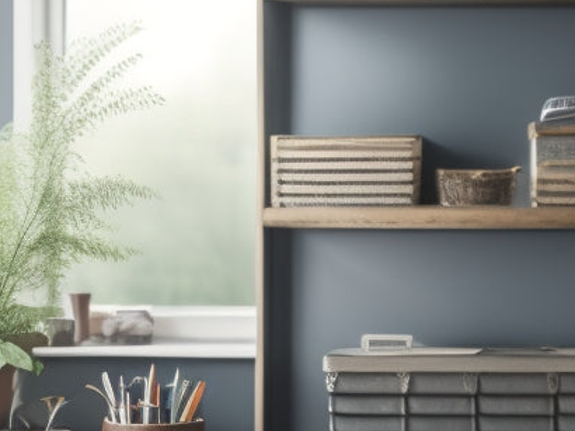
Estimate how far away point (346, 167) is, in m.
2.725
